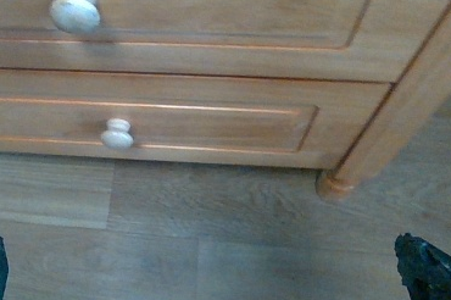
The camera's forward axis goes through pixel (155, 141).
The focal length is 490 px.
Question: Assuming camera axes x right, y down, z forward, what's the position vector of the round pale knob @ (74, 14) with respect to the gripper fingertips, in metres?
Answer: -0.050, -0.089, 0.153

